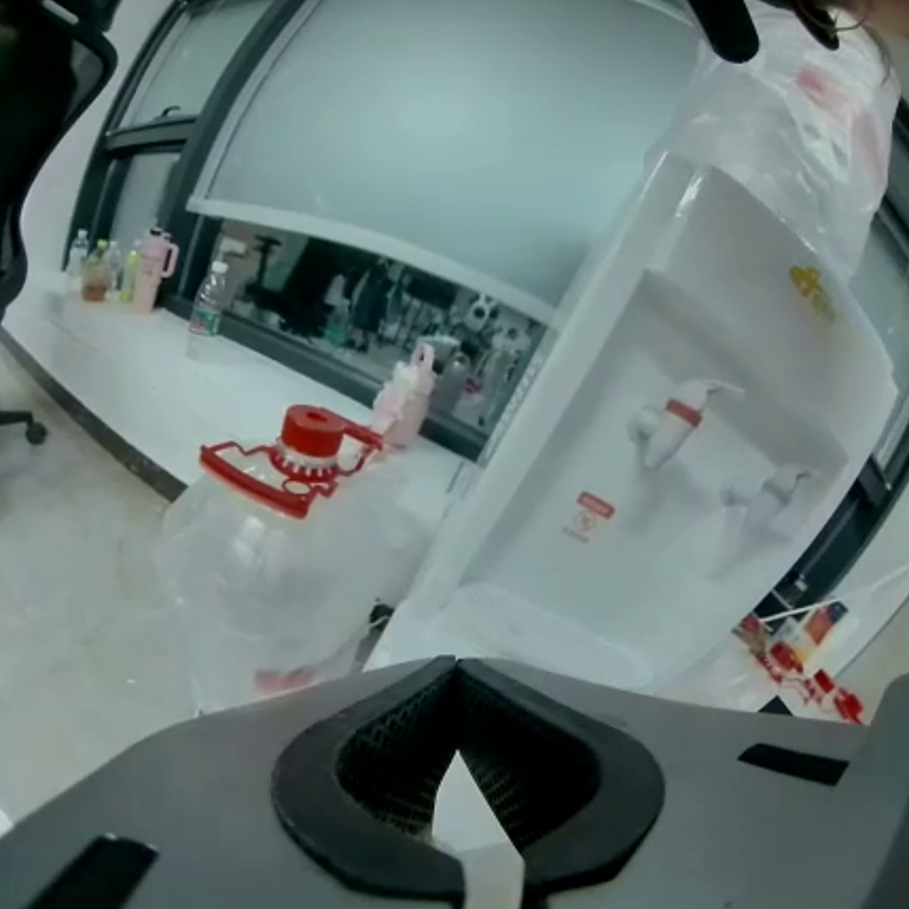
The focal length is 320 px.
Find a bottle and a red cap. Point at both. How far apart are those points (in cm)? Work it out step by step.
Bottle: pixel (212, 299), depth: about 53.2 cm
Red cap: pixel (310, 431), depth: about 28.1 cm
Difference in the image plane: about 52.8 cm
Depth difference = 53.2 - 28.1 = 25.1 cm
Straight-line distance = sqrt(difference in the image plane^2 + depth difference^2) = sqrt(52.8^2 + 25.1^2) = 58.5 cm
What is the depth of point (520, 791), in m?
0.067
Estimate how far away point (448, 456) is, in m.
0.759
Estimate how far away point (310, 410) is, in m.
0.306
